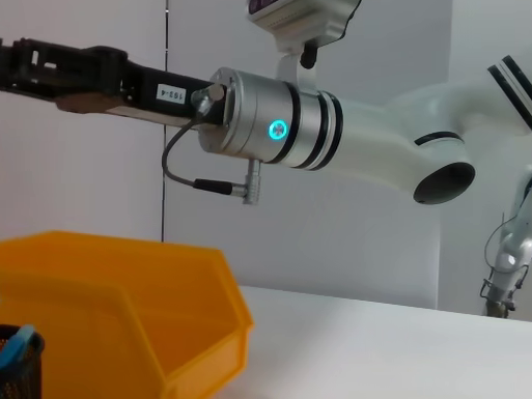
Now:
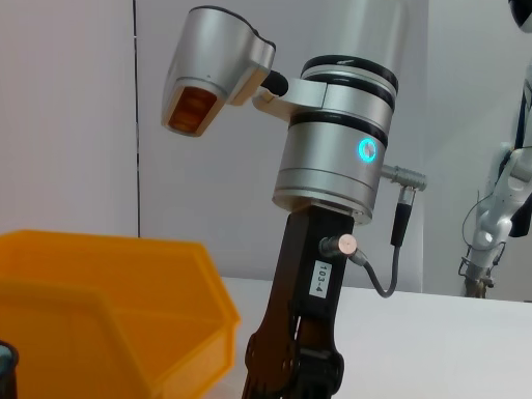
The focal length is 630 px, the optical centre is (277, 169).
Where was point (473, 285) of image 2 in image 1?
[495, 307]
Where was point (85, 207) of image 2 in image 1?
[112, 212]
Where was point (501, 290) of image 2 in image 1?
[522, 314]
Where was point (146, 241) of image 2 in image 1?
[168, 246]
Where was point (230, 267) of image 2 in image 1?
[249, 276]
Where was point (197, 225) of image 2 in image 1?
[218, 233]
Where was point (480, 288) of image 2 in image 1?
[502, 311]
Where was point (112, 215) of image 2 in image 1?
[137, 220]
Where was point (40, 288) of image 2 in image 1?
[68, 283]
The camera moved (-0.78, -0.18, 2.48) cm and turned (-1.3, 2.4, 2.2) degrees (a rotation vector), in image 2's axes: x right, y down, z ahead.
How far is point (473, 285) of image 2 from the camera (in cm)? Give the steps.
Same point in image 1: (495, 307)
Lens distortion: small
With the camera's turn undone = (495, 307) rotated by (1.3, -2.4, -2.2) degrees = (470, 283)
Parallax in x = 470 - 473 = -3 px, too small to triangulate
Depth by eye: about 205.7 cm
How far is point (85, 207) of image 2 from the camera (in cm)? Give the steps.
Same point in image 1: (112, 212)
Lens distortion: small
With the camera's turn undone = (112, 212) rotated by (1.3, -2.4, -2.2) degrees = (85, 205)
Parallax in y = 205 - 207 = -2 px, too small to triangulate
Depth by eye: about 79.0 cm
